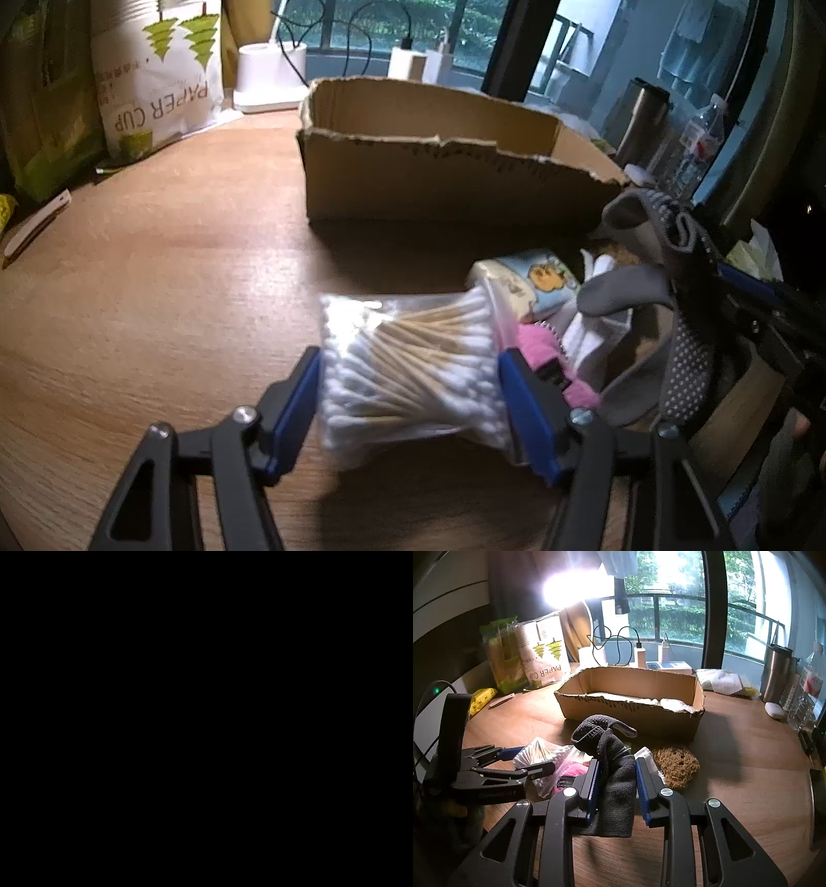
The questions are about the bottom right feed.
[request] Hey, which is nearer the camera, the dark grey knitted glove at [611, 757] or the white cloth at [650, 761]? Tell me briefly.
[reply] the dark grey knitted glove
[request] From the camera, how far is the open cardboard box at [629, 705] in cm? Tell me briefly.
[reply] I'd say 23.0 cm.
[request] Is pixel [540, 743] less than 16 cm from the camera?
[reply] No
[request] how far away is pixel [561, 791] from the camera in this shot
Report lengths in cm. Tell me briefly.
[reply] 7.6 cm from the camera.
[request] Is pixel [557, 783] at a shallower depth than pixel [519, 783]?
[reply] No
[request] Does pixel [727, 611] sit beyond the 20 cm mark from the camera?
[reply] Yes
